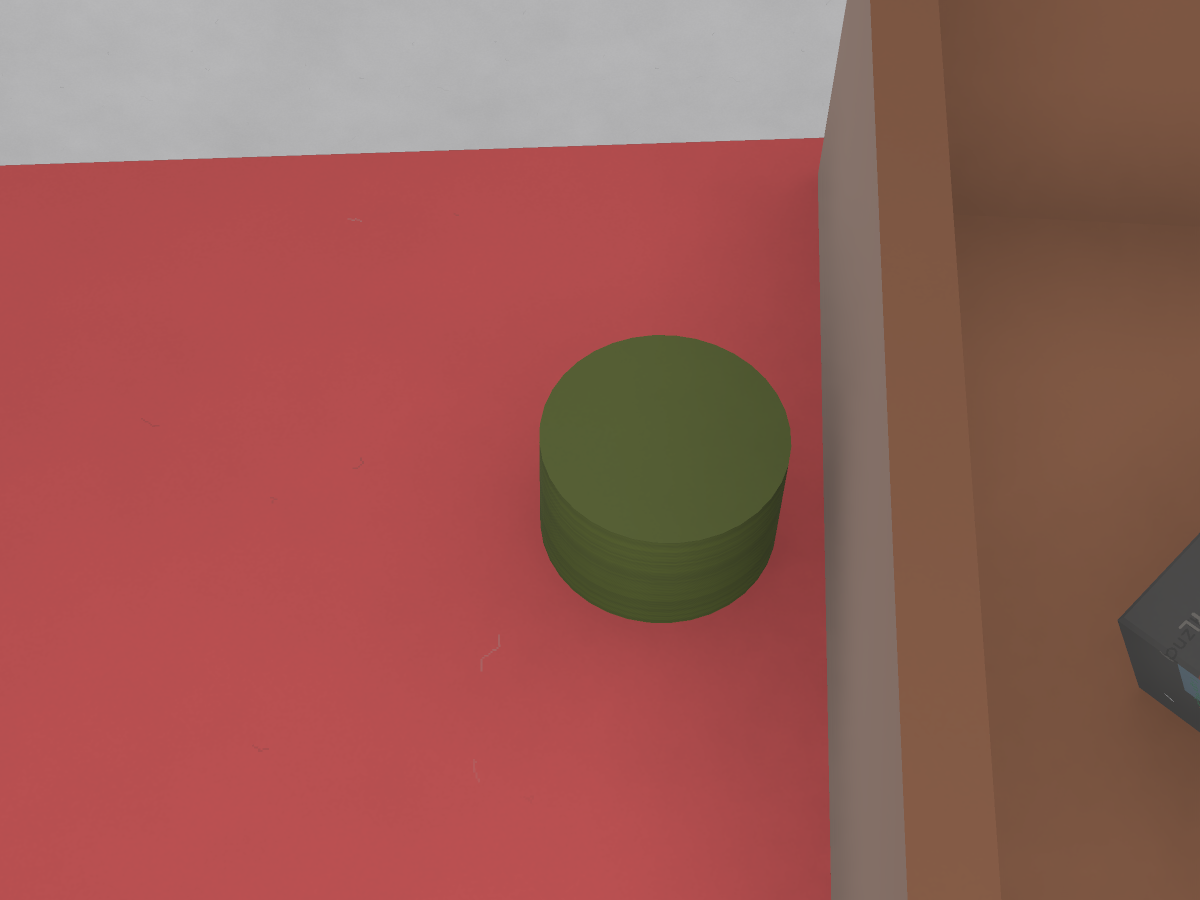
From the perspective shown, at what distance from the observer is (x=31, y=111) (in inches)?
34.81

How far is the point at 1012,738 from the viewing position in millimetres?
329

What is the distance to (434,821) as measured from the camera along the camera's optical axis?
12.67 inches

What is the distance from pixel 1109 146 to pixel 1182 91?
0.02 metres

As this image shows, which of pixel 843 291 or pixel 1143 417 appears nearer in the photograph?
pixel 843 291

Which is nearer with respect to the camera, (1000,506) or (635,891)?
(635,891)

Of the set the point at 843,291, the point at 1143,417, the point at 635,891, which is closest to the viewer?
the point at 635,891

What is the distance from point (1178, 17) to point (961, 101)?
0.04m

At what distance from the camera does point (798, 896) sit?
1.036 ft

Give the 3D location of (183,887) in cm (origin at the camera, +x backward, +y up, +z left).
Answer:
(-31.5, -7.1, 6.8)

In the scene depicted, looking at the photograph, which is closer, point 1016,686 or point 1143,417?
point 1016,686

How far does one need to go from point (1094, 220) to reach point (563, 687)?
0.15 m

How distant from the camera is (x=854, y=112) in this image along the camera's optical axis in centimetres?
34.1

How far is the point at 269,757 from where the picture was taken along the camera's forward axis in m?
0.33

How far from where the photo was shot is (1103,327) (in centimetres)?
37.9

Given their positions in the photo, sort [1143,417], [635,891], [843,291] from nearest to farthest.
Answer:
[635,891] → [843,291] → [1143,417]

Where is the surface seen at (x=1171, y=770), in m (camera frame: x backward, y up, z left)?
(-0.326, -0.054, -0.096)

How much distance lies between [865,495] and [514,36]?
60.3cm

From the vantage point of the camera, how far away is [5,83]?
0.87 meters

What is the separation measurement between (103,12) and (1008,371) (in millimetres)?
577

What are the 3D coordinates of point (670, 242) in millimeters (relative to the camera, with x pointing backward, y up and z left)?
(-393, 42, -14)

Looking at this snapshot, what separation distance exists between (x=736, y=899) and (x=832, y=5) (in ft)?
2.02

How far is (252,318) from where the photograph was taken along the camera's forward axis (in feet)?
1.25
